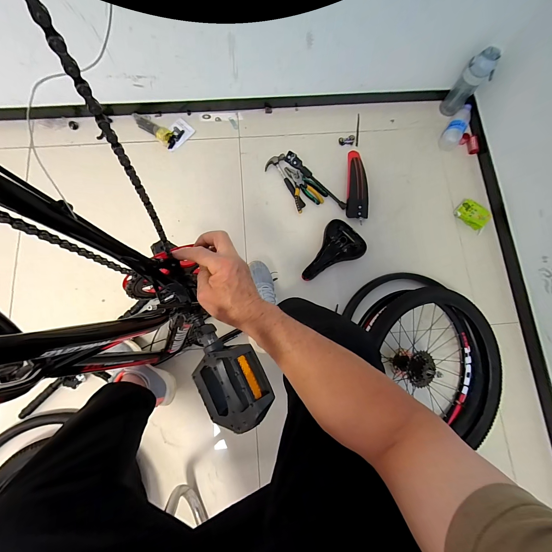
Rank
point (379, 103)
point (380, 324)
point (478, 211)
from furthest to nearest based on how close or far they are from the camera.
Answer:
point (379, 103) → point (478, 211) → point (380, 324)

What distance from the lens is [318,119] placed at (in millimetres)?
1051

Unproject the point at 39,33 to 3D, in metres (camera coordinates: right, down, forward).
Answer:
(-0.668, -0.687, 0.756)

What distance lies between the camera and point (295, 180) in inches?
38.42

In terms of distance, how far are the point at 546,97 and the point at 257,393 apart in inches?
38.95

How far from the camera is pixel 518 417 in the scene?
838 mm

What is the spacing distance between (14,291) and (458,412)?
4.939ft

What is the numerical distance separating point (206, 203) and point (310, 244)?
16.13 inches

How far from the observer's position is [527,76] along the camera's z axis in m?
0.737

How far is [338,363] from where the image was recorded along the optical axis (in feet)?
1.056

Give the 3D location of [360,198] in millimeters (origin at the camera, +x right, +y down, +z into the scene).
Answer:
(297, -273, 943)

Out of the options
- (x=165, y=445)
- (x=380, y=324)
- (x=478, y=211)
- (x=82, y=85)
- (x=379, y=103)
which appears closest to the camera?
(x=82, y=85)

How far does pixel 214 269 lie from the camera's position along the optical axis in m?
0.350

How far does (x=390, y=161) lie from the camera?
102.0 cm

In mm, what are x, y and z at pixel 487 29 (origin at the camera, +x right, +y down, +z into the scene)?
(597, -695, 752)

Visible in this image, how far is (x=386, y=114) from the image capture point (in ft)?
3.398

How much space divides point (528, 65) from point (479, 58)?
0.150m

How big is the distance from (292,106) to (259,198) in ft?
1.322

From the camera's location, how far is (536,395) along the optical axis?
2.762ft

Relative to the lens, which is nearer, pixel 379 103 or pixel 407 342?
pixel 407 342

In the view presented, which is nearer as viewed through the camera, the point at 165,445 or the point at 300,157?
the point at 165,445

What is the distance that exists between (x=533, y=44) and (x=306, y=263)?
848 millimetres
